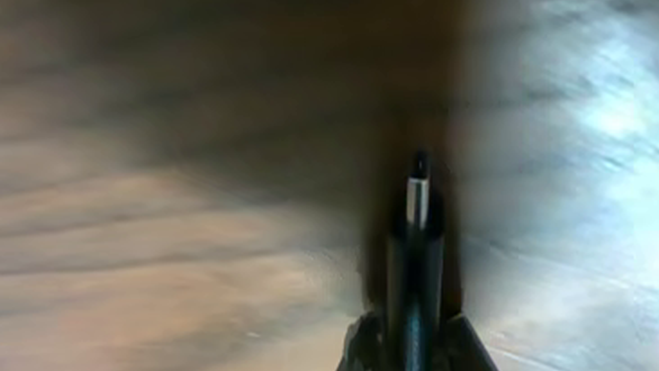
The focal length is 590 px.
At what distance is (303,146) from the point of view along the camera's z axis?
2.84 inches

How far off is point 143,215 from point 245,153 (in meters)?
0.02

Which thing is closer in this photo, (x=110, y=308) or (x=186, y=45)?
(x=186, y=45)

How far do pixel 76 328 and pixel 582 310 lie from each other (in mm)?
88

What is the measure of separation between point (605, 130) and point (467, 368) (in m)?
0.03

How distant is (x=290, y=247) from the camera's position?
0.09 m

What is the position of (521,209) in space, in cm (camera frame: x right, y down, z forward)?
(2.5, 0.3, 7.4)

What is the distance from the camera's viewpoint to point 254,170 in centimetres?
7.6

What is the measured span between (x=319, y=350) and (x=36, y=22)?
6.9 cm

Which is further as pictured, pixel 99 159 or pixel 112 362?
pixel 112 362

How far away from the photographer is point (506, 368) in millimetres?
102

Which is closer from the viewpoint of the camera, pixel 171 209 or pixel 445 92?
pixel 445 92

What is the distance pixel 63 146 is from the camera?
79 millimetres

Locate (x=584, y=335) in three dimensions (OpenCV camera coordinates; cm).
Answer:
(4.1, 2.4, 9.1)

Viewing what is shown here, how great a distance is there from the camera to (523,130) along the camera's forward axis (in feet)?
0.21

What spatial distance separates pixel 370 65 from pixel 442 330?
47mm

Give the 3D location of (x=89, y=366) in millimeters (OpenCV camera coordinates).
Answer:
(-47, 35, 123)

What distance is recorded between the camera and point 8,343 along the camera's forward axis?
0.396 ft

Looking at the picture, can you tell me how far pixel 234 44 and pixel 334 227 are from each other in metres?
0.03

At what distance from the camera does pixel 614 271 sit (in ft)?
0.26

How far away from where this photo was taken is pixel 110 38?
2.57 inches

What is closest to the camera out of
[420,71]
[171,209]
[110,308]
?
[420,71]

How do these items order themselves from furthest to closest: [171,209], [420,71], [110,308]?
[110,308], [171,209], [420,71]
